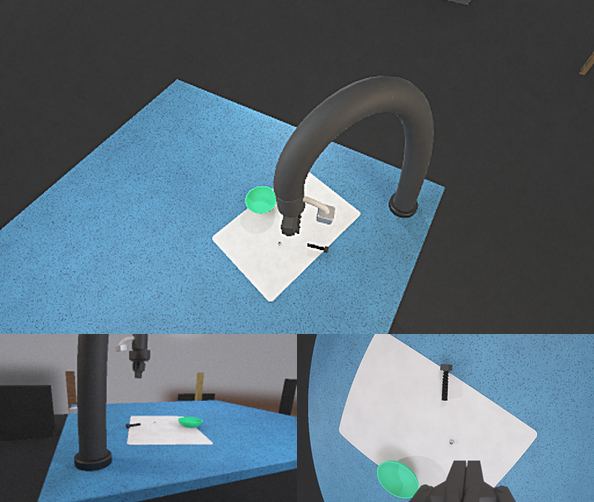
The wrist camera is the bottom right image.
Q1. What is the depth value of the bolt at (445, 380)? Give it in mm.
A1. approx. 281 millimeters

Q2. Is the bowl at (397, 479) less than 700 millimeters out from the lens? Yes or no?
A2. yes

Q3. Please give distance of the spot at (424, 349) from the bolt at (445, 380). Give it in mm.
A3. approx. 74 millimeters

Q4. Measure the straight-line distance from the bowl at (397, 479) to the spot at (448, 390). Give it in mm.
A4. approx. 250 millimeters

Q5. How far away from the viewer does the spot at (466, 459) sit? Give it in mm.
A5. approx. 333 millimeters

